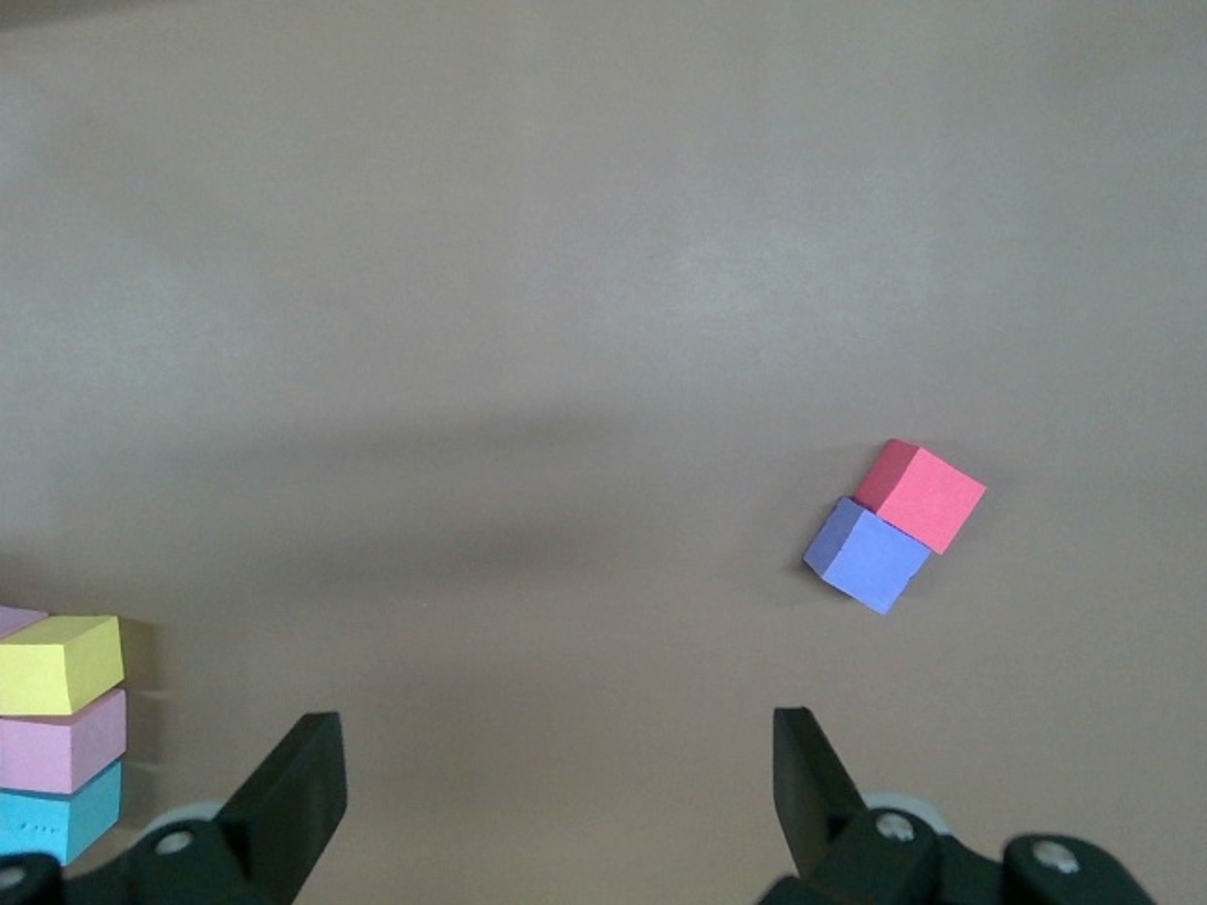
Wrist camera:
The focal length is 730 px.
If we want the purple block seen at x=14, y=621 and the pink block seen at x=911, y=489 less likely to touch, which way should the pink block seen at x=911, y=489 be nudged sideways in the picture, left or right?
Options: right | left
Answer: right
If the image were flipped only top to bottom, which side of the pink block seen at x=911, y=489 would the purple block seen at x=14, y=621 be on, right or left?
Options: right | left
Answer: left
